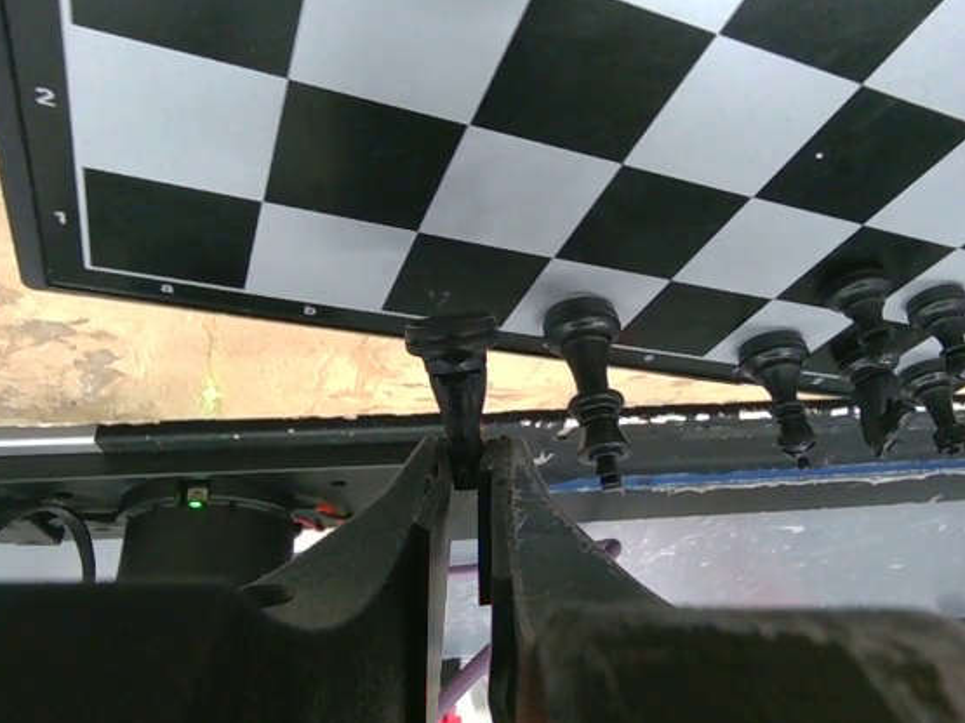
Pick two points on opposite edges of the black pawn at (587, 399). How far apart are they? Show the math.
Physical span ≈ 4.1 cm
Edge pixels: (580, 297), (592, 464)
Span in the image = √((592 − 580)² + (464 − 297)²) = 167 px
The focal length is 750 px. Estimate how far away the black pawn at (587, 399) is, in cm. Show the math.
Depth = focal length × physical span / span in the image = 750 × 4.1 / 167 = 18.4 cm
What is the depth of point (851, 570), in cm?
52.0
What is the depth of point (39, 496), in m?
0.290
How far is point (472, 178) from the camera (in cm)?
14.5
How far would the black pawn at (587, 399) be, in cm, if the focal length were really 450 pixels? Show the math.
Depth = focal length × physical span / span in the image = 450 × 4.1 / 167 = 11.0 cm
